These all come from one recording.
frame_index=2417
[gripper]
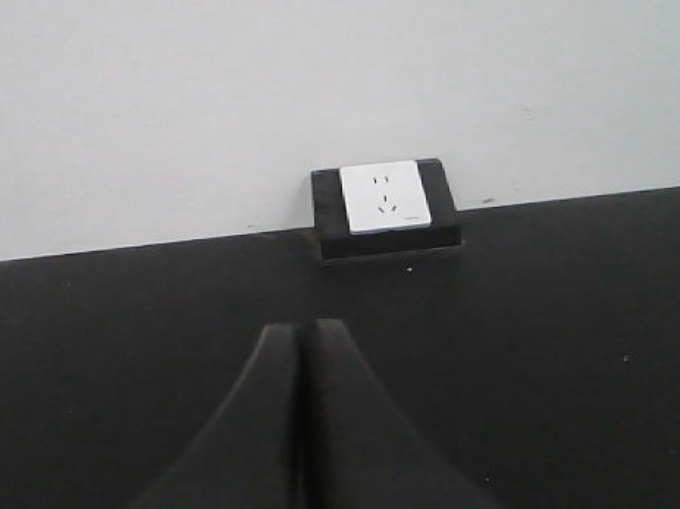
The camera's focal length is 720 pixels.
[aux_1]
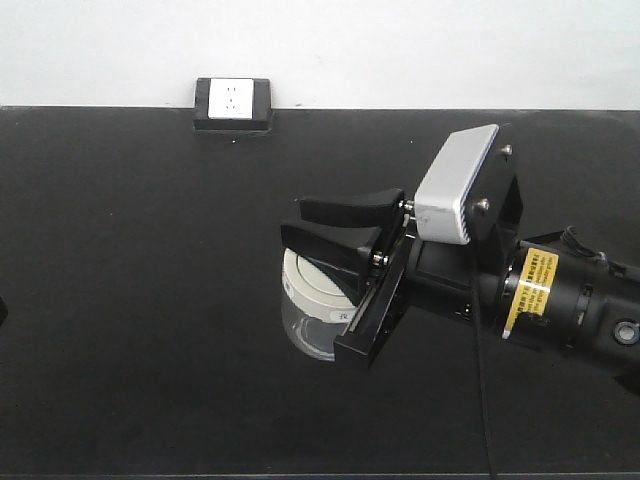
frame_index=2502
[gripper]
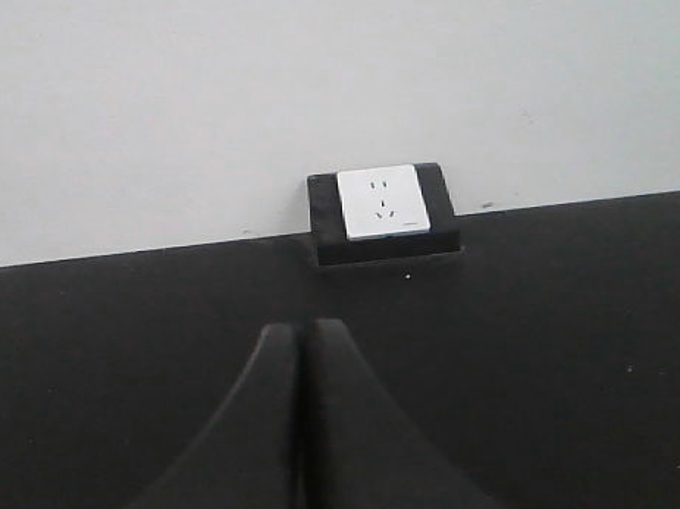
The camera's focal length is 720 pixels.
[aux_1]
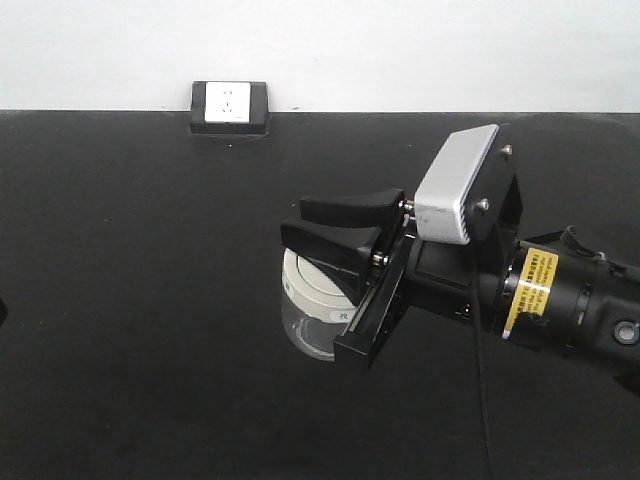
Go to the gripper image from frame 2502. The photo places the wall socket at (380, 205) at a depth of 75.7 cm.
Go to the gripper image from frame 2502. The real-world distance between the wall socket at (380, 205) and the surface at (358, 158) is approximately 6.9 cm.
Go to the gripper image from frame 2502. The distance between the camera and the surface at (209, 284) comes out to 71.6 cm.
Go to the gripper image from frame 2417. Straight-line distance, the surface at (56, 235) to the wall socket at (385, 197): 36.7 cm.
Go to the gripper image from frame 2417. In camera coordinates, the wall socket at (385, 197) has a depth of 77.0 cm.
